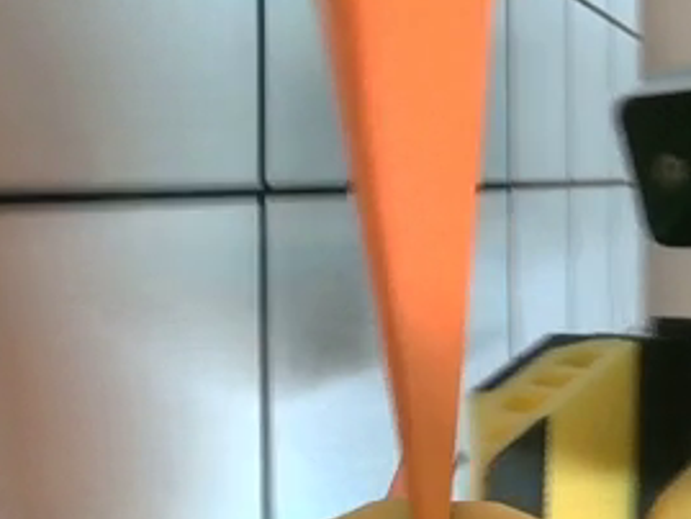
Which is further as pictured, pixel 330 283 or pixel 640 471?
pixel 330 283

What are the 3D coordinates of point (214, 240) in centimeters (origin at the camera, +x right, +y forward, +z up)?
(-3.0, 23.7, 0.5)

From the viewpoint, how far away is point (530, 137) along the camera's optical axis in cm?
45.7

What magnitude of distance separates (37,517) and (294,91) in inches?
4.95

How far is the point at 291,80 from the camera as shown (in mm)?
266

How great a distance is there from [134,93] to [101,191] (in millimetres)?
22

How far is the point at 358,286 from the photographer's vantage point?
30.3 centimetres

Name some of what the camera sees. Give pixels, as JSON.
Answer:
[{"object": "paper", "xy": [409, 19]}]

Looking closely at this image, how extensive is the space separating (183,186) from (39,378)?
0.056 meters

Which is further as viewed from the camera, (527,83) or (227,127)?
(527,83)

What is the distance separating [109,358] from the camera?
0.207 m

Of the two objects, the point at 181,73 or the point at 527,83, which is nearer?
the point at 181,73

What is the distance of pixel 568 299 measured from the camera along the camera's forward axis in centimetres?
52.2

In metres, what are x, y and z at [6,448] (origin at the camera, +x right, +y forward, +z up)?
(-0.058, 0.184, -0.032)

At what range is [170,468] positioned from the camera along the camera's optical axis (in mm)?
225

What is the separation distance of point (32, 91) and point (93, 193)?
0.025 metres

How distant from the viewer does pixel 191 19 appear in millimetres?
226

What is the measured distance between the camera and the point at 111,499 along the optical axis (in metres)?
0.209
